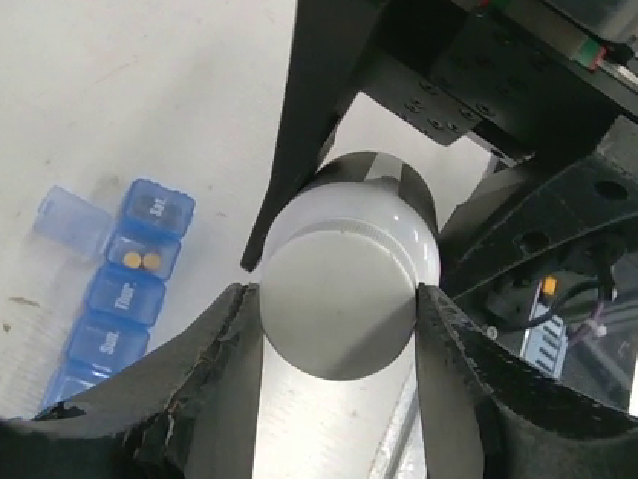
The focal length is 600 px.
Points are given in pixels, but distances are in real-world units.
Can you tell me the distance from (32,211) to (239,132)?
0.14 metres

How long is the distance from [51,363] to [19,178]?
0.361ft

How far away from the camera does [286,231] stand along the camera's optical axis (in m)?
0.15

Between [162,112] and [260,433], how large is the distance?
21.8cm

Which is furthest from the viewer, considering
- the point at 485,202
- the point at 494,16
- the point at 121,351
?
the point at 121,351

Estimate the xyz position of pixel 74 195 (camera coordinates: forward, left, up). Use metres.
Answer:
(0.334, 0.134, 0.025)

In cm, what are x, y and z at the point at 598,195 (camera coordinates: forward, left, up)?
(13.7, -6.5, 1.0)

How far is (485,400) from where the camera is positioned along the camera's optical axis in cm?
7.7

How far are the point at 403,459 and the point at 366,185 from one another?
11.38 inches

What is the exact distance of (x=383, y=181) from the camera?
0.17m

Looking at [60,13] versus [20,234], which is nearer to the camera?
[20,234]

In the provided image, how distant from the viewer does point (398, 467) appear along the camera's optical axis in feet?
1.30

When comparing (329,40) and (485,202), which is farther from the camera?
(485,202)

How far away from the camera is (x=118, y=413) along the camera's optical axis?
7.1cm

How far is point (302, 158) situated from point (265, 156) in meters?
0.26

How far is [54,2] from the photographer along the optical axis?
39.7cm

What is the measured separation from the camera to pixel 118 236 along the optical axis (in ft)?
1.15

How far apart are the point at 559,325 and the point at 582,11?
0.43 m

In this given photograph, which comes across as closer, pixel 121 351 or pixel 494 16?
pixel 494 16

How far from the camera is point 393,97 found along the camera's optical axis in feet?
0.59

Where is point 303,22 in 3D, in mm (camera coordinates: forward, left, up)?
(138, 3, 50)

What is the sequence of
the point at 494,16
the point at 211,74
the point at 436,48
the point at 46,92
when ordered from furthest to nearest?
the point at 211,74
the point at 46,92
the point at 436,48
the point at 494,16

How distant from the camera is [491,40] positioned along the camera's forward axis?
132mm
